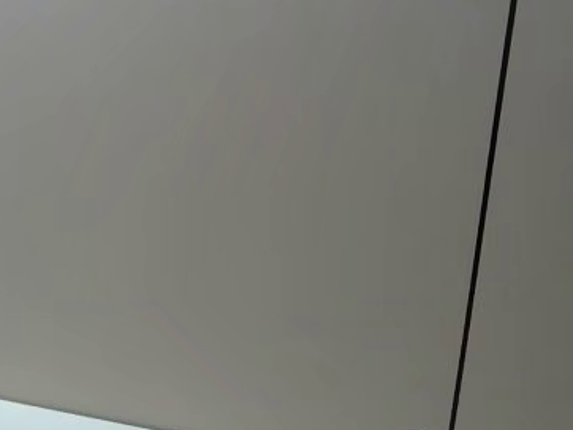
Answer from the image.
From this vantage point, how far off is the point at (402, 24)?
(A) 11.5 cm
(B) 45.2 cm
(C) 22.8 cm
(D) 5.8 cm
B

For this image, is the camera closer to the point at (73, 318) or not, when compared with the point at (349, 46)?
(A) Yes
(B) No
B

For the log: distance between the point at (398, 127) and the point at (73, 318)?
(A) 75.2 cm
(B) 15.9 cm
(C) 34.6 cm
C

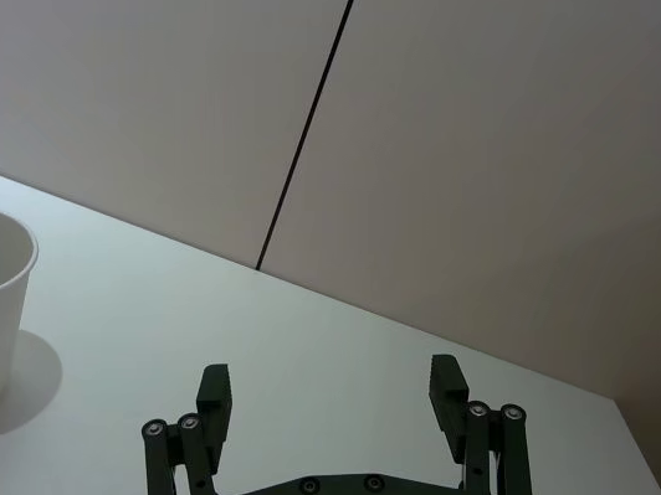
From this vantage point, how far off is the point at (133, 371)?
(A) 9.1 cm
(B) 75.9 cm
(C) 37.4 cm
(D) 18.5 cm
C

For this image, is the camera closer to the point at (8, 124) or not, when compared with the point at (389, 459)?
(A) Yes
(B) No
B

For the log: distance between the point at (93, 202) and the point at (456, 201)?
(A) 37.4 cm
(B) 53.5 cm
A

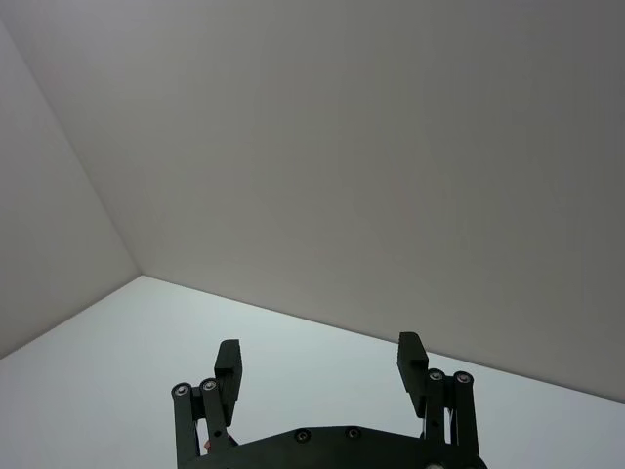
From this vantage point, how far off is the point at (369, 349)?
(A) 23.2 cm
(B) 47.0 cm
B

For this image, is the camera closer to the point at (215, 133) or not, when compared with the point at (534, 372)?
(A) Yes
(B) No
B

For the log: distance between the point at (369, 349) and the point at (215, 133)?
(A) 18.2 cm
(B) 32.9 cm
(C) 10.0 cm
B

